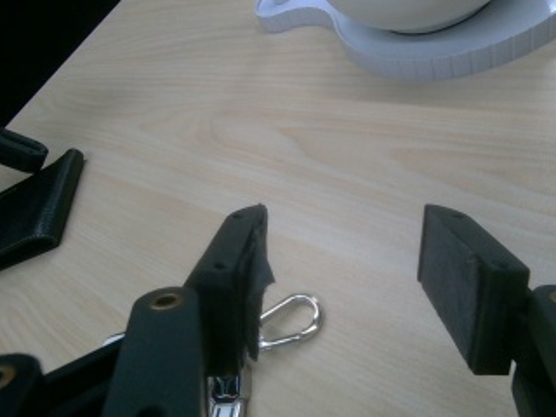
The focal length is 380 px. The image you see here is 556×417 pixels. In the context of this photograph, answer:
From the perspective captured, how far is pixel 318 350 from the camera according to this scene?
0.540ft

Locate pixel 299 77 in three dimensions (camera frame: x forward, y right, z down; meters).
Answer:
(0.276, 0.016, -0.096)

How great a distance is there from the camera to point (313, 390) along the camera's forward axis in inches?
6.18

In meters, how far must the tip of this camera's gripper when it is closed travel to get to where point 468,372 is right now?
0.077

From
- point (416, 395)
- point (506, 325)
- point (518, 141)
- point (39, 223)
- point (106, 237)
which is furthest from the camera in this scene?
point (39, 223)

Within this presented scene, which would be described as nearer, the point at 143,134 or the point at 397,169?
the point at 397,169

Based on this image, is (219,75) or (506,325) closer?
(506,325)

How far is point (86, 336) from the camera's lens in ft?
0.791

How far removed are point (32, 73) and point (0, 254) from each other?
420 mm

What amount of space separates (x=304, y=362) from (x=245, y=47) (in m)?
0.273

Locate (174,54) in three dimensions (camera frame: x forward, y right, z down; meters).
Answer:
(0.397, -0.105, -0.158)

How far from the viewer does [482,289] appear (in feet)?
0.225

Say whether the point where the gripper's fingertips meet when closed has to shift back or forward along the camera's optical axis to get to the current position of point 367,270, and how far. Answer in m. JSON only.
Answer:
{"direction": "forward", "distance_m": 0.061}

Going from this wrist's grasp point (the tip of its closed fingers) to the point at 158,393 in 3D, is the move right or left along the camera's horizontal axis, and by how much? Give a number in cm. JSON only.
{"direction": "left", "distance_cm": 3.4}

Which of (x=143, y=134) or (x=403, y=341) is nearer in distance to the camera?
(x=403, y=341)

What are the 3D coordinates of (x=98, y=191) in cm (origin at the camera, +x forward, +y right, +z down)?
(32.5, -14.8, -1.4)

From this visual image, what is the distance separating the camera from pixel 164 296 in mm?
71

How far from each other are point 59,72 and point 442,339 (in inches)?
22.87

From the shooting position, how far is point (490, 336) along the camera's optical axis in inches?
2.77

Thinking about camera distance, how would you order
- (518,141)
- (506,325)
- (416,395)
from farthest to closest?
(518,141) → (416,395) → (506,325)

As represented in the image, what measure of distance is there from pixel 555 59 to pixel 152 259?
256 millimetres

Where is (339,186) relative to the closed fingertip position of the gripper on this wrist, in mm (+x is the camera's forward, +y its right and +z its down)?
(95, 16, -18)

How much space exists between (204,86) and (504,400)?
0.308 metres

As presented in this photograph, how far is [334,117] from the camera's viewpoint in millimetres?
236

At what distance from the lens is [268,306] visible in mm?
188

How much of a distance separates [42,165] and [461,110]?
14.06 inches

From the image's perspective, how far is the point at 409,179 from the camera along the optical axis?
187 millimetres
